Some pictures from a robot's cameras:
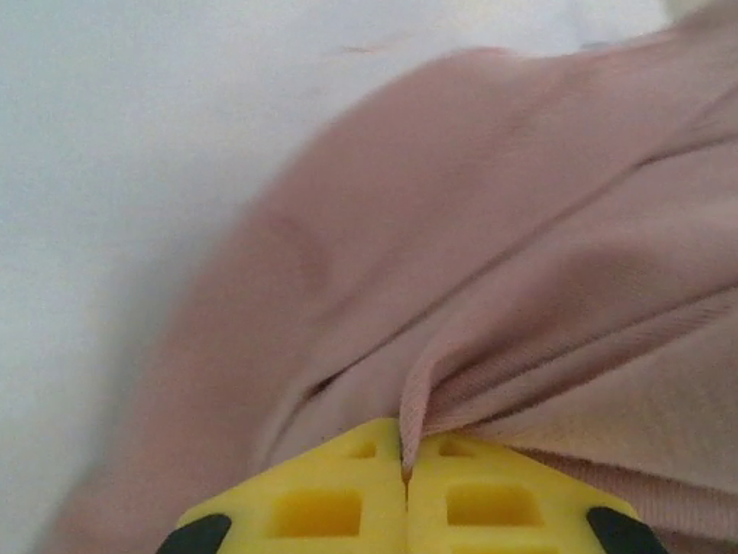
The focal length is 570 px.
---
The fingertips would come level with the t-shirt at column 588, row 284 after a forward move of 1 cm.
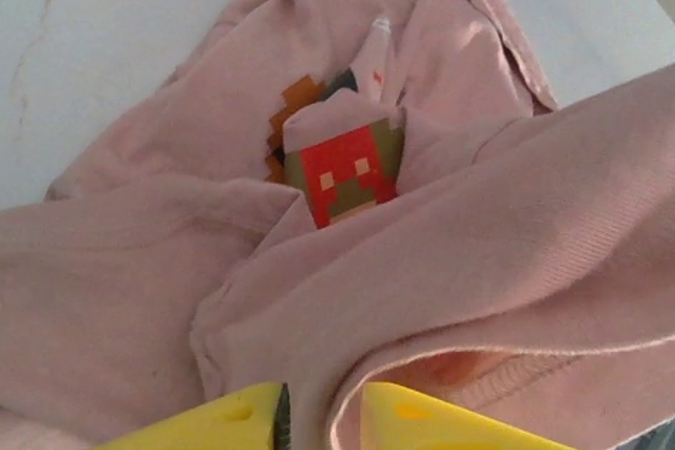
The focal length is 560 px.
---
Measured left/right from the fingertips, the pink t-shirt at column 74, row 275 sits 10 cm to the left.
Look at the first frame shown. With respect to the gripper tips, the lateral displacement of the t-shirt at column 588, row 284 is 3 cm to the right.
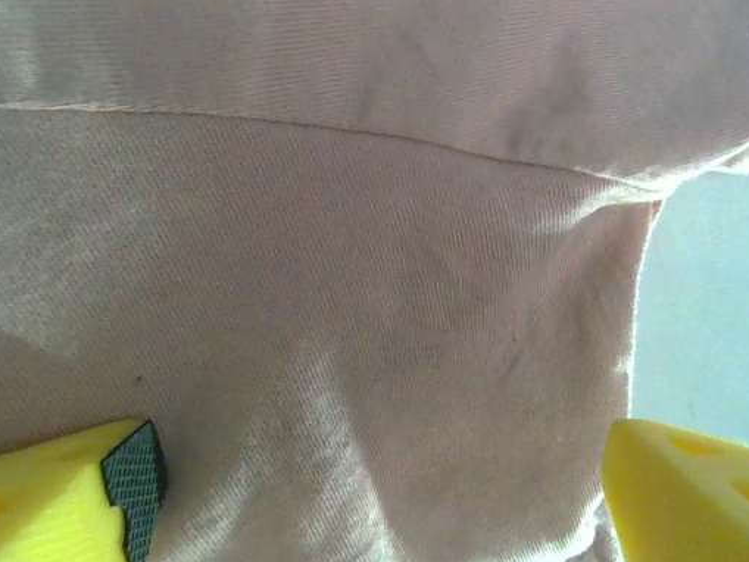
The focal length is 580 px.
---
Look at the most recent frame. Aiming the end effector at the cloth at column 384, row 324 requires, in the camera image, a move up.
